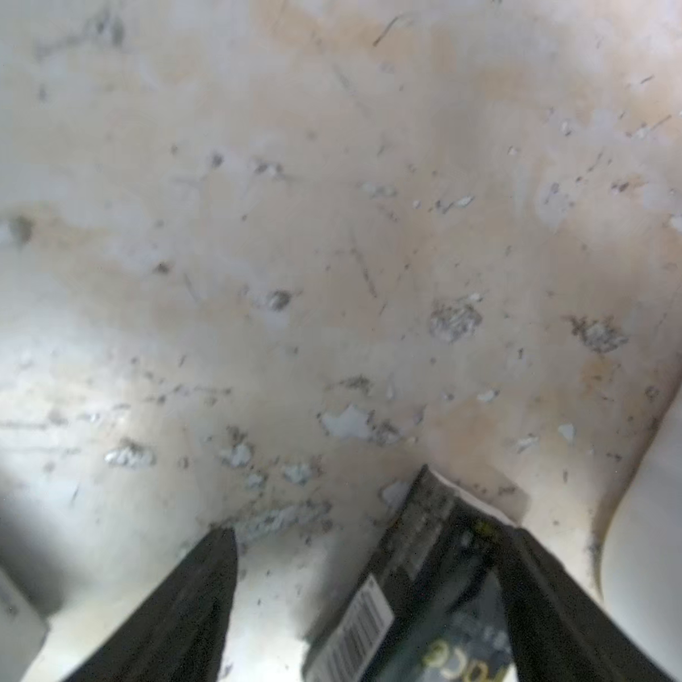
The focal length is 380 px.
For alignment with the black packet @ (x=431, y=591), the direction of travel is right.
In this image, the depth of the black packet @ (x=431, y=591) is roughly 9 centimetres.
